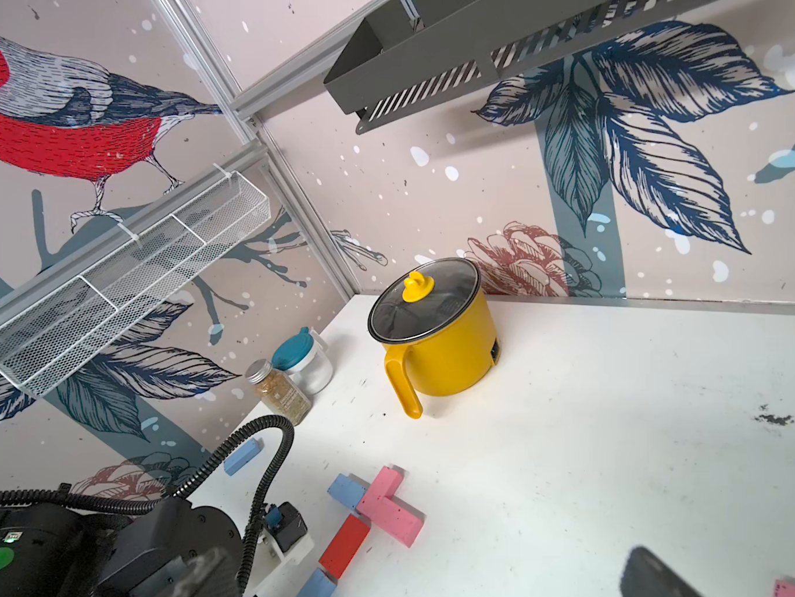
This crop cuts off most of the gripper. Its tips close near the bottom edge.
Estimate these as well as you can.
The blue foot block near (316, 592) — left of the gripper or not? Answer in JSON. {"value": true}
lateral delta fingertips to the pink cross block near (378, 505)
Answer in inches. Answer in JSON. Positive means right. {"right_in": -2.4}
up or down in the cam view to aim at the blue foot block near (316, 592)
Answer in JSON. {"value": "down"}
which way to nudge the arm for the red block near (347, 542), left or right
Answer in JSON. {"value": "left"}
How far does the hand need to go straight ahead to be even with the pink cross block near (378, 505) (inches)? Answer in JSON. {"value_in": 11.1}
